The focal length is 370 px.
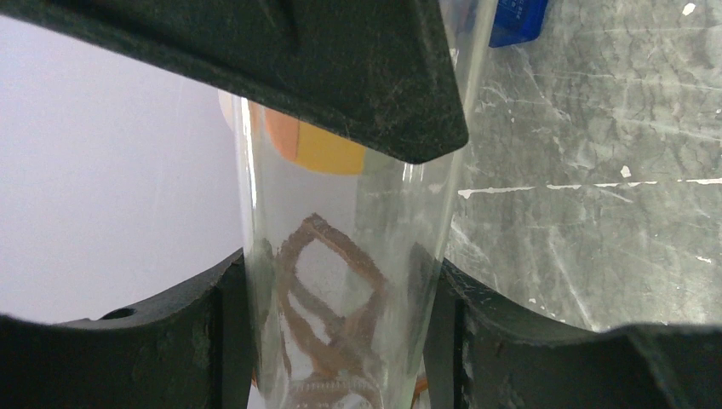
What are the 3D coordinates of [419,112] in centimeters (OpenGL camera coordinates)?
(1.1, 1.7, -6.8)

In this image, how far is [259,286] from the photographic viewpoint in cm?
9.8

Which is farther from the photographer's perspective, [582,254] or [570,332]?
[582,254]

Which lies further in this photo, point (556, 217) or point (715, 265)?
point (556, 217)

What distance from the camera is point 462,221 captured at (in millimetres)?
412

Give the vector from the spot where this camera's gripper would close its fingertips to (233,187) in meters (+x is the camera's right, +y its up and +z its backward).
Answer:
(-0.193, 0.047, -0.431)

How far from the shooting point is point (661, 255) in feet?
0.797

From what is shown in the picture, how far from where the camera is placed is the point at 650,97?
259mm

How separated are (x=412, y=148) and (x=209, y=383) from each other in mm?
65

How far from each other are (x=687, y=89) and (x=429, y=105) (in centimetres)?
27.3

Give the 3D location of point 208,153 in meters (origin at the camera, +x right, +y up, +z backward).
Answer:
(-0.233, 0.081, -0.563)

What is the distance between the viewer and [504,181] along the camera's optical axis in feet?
1.202

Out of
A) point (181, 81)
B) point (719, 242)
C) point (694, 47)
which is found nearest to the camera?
point (719, 242)

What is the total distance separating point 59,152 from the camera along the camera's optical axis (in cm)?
48.4

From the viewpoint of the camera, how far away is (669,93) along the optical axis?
248 millimetres

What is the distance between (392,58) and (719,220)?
10.43 inches

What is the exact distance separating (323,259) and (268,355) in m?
0.039

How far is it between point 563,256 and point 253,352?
0.912 feet

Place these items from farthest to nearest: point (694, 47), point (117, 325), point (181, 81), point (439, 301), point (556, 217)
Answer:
point (181, 81), point (556, 217), point (694, 47), point (439, 301), point (117, 325)

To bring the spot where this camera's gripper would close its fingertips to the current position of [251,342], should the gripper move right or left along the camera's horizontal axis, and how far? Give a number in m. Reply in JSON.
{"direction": "left", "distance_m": 0.027}

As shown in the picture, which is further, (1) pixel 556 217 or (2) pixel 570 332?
(1) pixel 556 217

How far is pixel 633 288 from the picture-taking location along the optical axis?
25.6 centimetres

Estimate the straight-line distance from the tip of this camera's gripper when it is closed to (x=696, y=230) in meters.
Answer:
0.231

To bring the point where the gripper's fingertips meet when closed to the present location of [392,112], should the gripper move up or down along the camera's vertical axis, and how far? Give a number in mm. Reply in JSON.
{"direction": "up", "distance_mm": 35}

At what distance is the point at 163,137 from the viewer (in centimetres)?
53.6

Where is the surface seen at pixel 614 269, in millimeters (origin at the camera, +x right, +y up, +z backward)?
(187, -46, -268)

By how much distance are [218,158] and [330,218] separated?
537 mm
